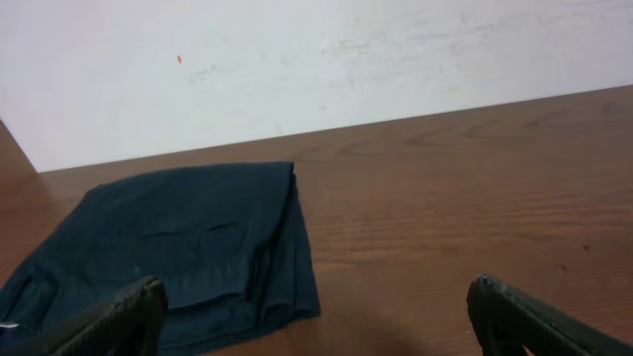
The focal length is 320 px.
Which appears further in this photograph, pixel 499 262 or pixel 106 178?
pixel 106 178

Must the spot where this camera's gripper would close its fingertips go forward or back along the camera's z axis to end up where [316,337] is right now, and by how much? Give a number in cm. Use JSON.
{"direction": "forward", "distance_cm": 16.6}

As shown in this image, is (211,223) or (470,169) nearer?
(211,223)

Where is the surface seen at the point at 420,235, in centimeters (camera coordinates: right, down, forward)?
(10.9, 6.1, 34.6)

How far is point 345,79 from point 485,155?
0.857 feet

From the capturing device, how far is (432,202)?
0.391 m

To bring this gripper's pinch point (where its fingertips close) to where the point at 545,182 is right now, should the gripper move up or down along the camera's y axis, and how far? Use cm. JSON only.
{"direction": "up", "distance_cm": 2.9}

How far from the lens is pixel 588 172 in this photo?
398 mm

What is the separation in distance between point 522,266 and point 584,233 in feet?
0.274

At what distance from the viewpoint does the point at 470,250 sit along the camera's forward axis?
31.9 cm

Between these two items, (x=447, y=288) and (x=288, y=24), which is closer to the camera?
(x=447, y=288)

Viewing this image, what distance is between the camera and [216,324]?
10.12 inches

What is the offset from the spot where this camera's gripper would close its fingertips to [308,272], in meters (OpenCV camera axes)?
(-0.010, 0.058, 0.220)

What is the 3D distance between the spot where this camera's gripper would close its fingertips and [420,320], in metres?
0.204

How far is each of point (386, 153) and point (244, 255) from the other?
303 mm

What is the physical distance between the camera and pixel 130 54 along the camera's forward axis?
1.748 feet

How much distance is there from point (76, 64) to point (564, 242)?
736 mm

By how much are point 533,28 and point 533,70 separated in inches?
2.91

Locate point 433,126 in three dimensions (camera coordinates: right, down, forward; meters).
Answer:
(0.203, -0.094, 0.572)

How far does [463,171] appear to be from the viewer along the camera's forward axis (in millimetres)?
438

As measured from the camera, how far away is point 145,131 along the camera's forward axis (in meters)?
0.601

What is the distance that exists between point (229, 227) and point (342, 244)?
12.0cm

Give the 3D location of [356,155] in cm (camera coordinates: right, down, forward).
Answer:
(5.9, -3.7, 51.7)

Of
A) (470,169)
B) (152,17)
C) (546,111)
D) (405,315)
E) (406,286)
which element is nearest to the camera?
(405,315)

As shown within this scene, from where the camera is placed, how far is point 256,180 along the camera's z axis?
1.302 feet

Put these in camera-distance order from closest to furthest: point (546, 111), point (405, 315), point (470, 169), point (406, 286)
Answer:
point (405, 315)
point (406, 286)
point (470, 169)
point (546, 111)

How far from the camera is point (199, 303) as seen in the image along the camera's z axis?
9.82 inches
